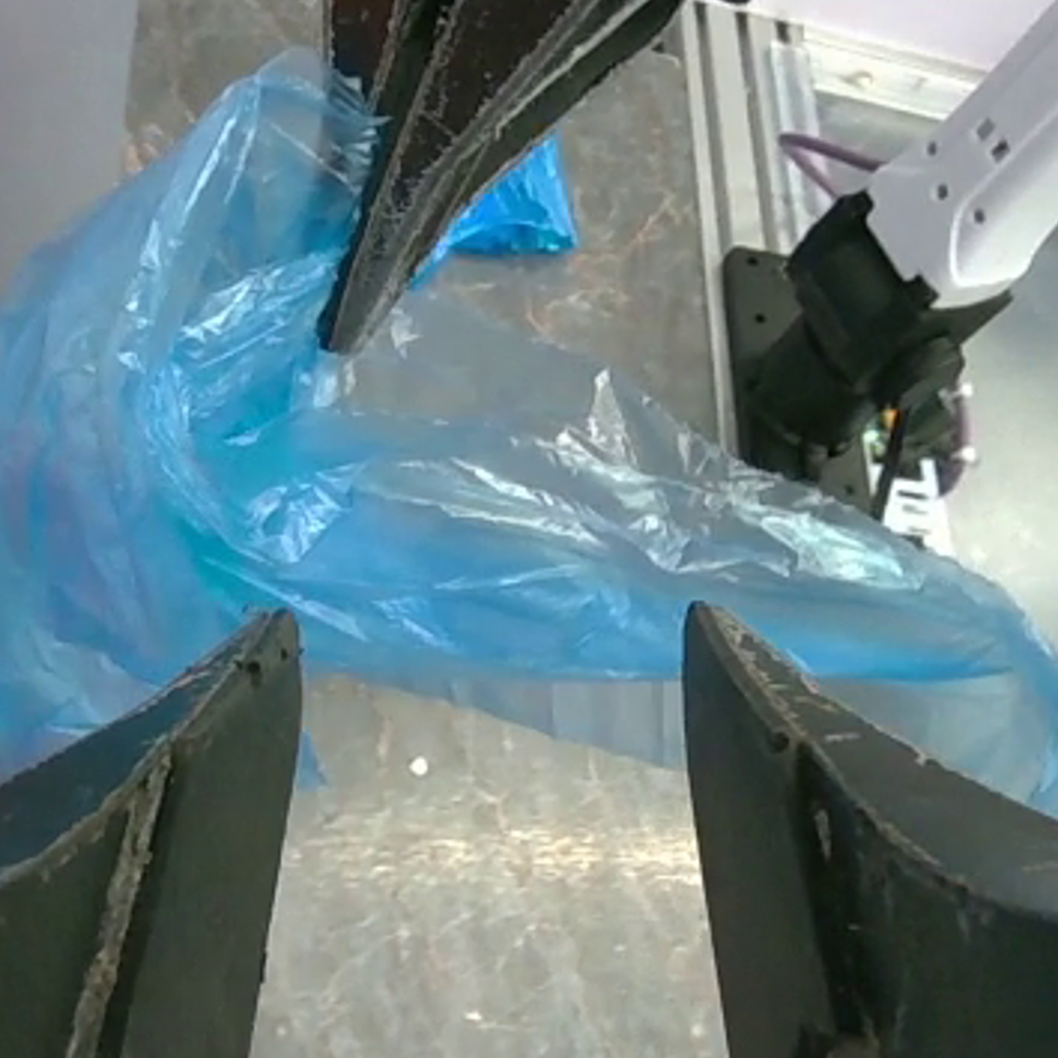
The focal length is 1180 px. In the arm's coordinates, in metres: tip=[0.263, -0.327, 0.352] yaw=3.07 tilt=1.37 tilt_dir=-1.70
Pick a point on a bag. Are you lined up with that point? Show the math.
Bag: pixel (428, 500)
Where the gripper would land if lowered straight down: (284, 956)
Offset right in the picture ≈ -0.005 m, ignoring height (the point only appears right of the landing spot because of the viewpoint)
Offset up in the picture ≈ 0.027 m
Picture right, in the arm's axes = (cos(yaw), sin(yaw)) = (cos(3.07), sin(3.07)) = (-0.997, 0.072)
Picture up, in the arm's axes = (-sin(yaw), cos(yaw)) = (-0.072, -0.997)
Move = offset right × picture right + offset up × picture up = -0.005 × (-0.997, 0.072) + 0.027 × (-0.072, -0.997) = (0.003, -0.027) m
New position = tip + move = (0.263, -0.327) + (0.003, -0.027) = (0.266, -0.354) m
Distance to move = √(0.003² + (-0.027)²) = 0.027 m
Lined up (within 0.02 m)? 0.027 ≥ 0.02, so no
